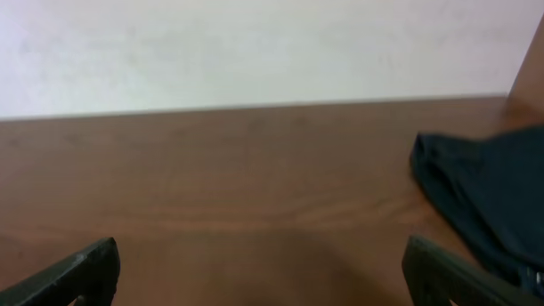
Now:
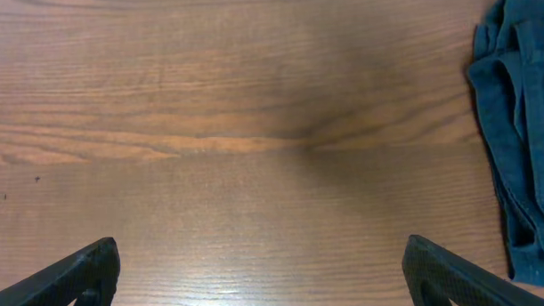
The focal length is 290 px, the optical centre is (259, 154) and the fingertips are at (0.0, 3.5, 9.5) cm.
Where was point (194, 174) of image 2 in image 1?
[189, 248]
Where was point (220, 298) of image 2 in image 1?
out of view
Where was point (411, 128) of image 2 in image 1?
[378, 214]
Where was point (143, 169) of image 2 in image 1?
[151, 243]
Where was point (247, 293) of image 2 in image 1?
out of view
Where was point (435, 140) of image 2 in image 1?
[400, 222]
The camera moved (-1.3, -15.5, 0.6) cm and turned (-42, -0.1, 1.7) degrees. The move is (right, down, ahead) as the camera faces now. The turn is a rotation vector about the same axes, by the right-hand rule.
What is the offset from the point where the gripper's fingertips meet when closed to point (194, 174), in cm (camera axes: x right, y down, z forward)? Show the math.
Match in image 1: (189, 248)
Lens distortion: small
With the camera's turn undone = (189, 248) rotated by (42, 0.1, -1.7) degrees = (186, 27)
Shift in y = 27 − 174 = -147 px
Pixels from centre = 27 − 154 = -127 px
Depth = (focal length × move down − pixels from centre × move ahead) / shift = (290 × (-15.5) − (-127) × 0.6) / (-147) = (-4495 − (-76.2)) / (-147) = -4418.8 / (-147) = 30.1 cm
Right of the camera = (x − centre x) × depth / focal length = (194 − 259) × 30.1 / 290 = -6.7 cm
Down from the camera = (y − centre y) × depth / focal length = (174 − 154) × 30.1 / 290 = 2.1 cm
Offset = (right, down, depth) − fingertips = (-6.7, 2.1, 30.1) − (0.0, 3.5, 9.5) = (-6.7, -1.4, 20.6) cm
Between the fingers? no
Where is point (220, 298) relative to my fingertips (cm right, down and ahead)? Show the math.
Match in image 1: out of view, so can't triangulate
Depth ≈ 26.7 cm
Right of the camera = (x − centre x) × depth / focal length = (220 − 259) × 26.7 / 290 = -3.6 cm
Down from the camera = (y − centre y) × depth / focal length = (298 − 154) × 26.7 / 290 = 13.3 cm
Offset = (right, down, depth) − fingertips = (-3.6, 13.3, 26.7) − (0.0, 3.5, 9.5) = (-3.6, 9.8, 17.2) cm
Between the fingers? no
